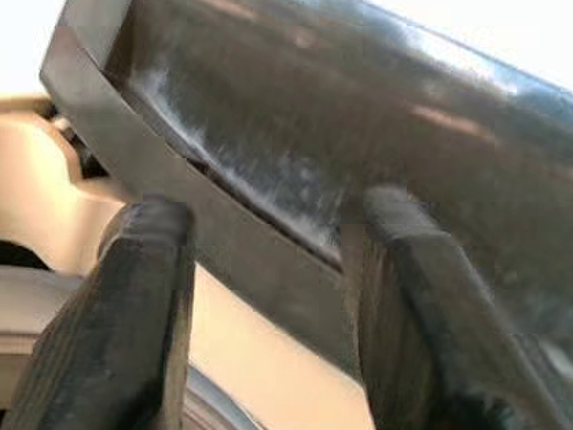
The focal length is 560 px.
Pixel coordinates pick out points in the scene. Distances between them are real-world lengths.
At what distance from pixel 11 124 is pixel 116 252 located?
0.325 metres

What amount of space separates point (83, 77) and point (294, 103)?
0.150 metres

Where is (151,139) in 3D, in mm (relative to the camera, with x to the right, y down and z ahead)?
(-83, -47, 333)

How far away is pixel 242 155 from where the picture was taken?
0.315 metres

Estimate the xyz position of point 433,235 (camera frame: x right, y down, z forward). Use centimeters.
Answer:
(2.0, 0.3, 7.9)

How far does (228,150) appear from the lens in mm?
318

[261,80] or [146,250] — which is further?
[261,80]

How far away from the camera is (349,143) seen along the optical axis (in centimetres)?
29.0

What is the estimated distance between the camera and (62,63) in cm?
35.8

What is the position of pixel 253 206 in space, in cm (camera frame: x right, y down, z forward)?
(-1.9, -0.5, 31.2)

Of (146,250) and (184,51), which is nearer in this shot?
(146,250)

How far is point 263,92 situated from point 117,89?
101mm

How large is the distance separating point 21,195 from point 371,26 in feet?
0.837

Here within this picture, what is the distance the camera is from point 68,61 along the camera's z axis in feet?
1.165

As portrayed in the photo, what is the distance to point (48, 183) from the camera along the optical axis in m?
0.360

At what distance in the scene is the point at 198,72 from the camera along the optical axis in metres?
0.324

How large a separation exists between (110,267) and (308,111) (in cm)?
24.1

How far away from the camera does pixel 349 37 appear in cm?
28.7

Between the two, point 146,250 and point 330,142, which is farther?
point 330,142

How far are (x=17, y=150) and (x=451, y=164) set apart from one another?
0.894ft

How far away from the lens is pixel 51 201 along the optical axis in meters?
0.364
